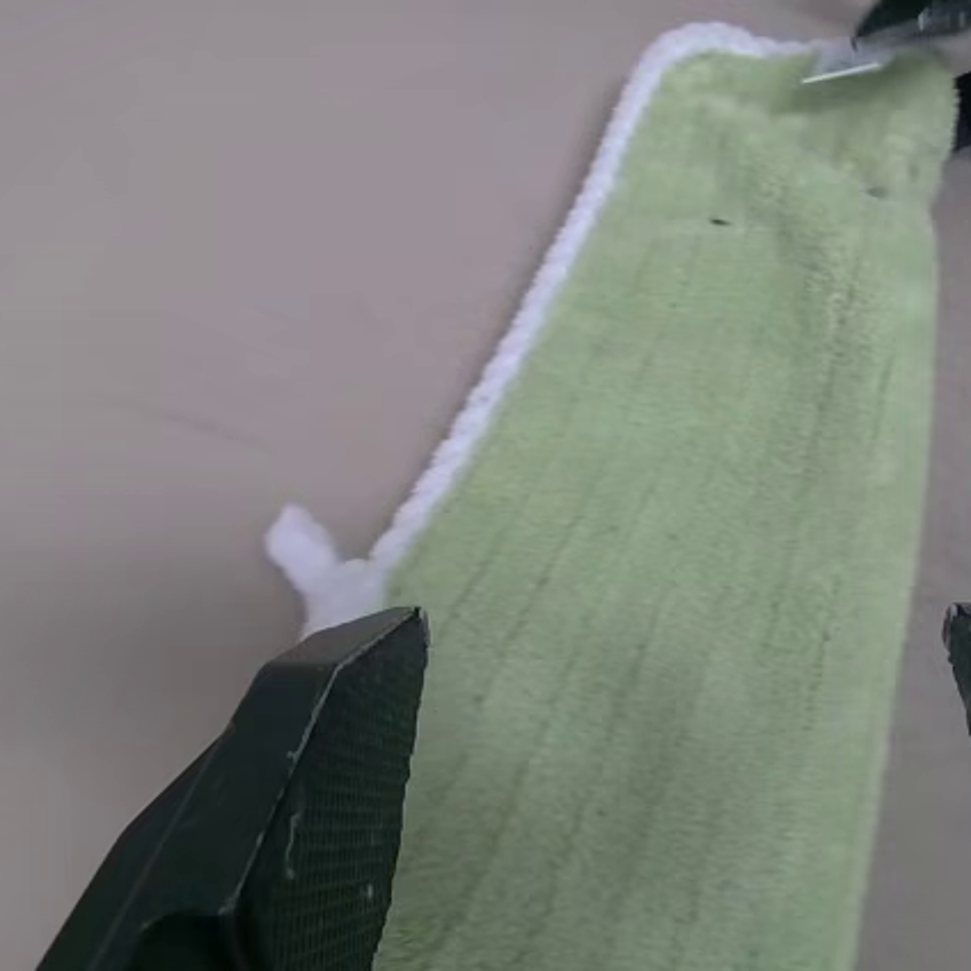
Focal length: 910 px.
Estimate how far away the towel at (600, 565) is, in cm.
19.8
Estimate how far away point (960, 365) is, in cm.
25.5
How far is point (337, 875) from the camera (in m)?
0.072
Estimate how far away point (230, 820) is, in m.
0.062
